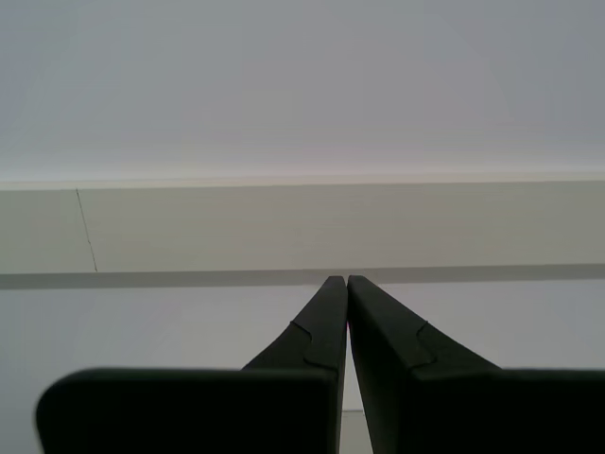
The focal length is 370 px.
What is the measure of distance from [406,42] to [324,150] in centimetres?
14.4

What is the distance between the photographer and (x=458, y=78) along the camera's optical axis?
0.403 metres

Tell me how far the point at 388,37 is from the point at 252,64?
148 millimetres

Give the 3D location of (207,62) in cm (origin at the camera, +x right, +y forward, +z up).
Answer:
(-10.5, 39.7, 17.9)

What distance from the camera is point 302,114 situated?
1.344ft

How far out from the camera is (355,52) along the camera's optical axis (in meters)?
0.394

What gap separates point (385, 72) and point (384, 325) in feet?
1.265

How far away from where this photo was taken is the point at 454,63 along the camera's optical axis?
39.8 centimetres

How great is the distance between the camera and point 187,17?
39.1cm

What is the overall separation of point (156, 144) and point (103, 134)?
0.063 meters

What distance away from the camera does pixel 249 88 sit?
0.401 metres

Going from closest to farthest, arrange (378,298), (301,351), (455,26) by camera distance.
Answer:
(301,351)
(378,298)
(455,26)

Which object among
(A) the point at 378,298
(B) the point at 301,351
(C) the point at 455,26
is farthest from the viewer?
(C) the point at 455,26

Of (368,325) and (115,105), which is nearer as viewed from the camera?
(368,325)

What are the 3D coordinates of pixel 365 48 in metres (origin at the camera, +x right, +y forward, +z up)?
(0.066, 0.394, 0.192)

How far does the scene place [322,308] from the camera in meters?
0.080

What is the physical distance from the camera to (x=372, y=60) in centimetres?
39.6

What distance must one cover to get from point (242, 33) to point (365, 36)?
131 millimetres

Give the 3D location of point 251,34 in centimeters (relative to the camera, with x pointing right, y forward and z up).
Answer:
(-5.6, 39.1, 20.6)

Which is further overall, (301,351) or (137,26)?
(137,26)

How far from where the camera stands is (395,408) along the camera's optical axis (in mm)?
63

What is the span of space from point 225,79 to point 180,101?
0.057 meters

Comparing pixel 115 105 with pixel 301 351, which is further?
pixel 115 105
